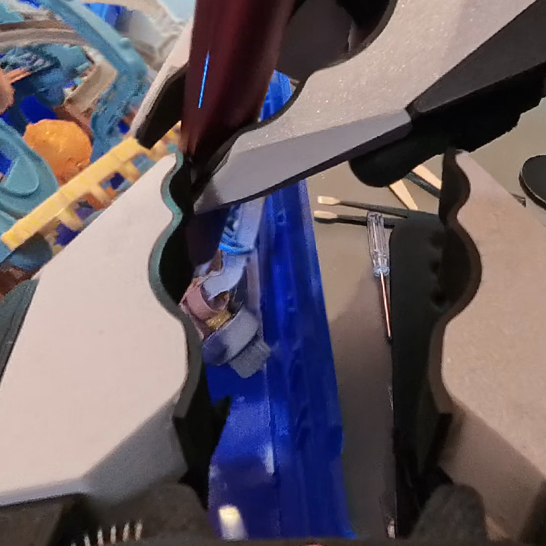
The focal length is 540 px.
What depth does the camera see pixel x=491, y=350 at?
7.7 centimetres
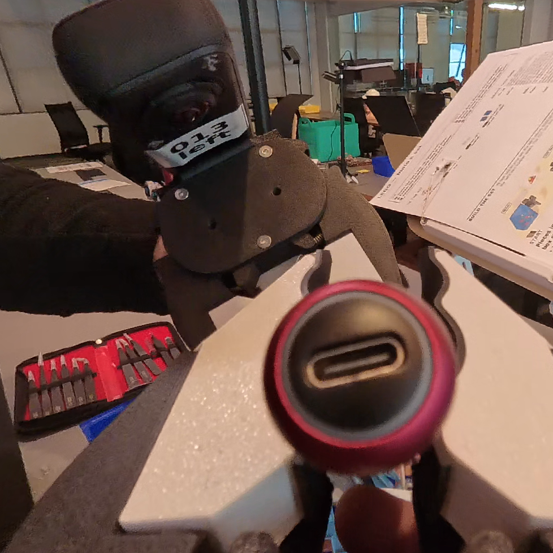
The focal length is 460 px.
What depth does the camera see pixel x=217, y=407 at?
8.2 centimetres
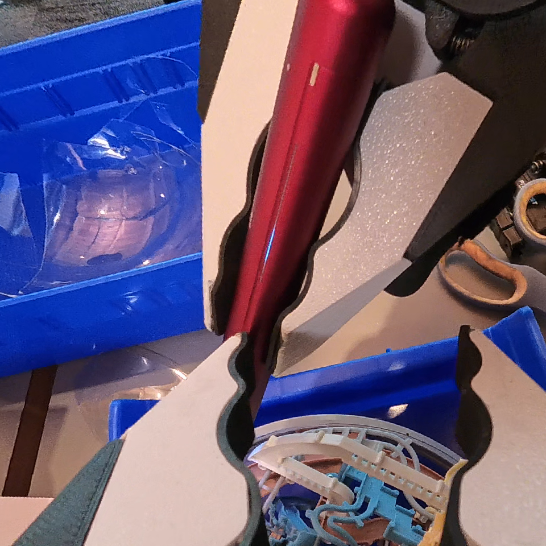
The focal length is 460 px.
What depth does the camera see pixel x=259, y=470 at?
19.7 centimetres
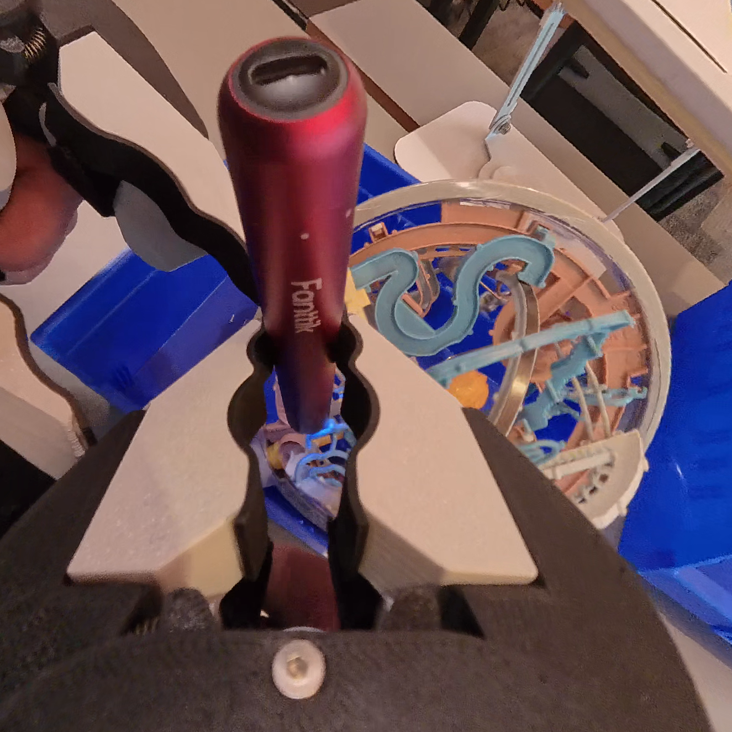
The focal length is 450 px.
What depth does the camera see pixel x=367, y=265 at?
20.0 centimetres
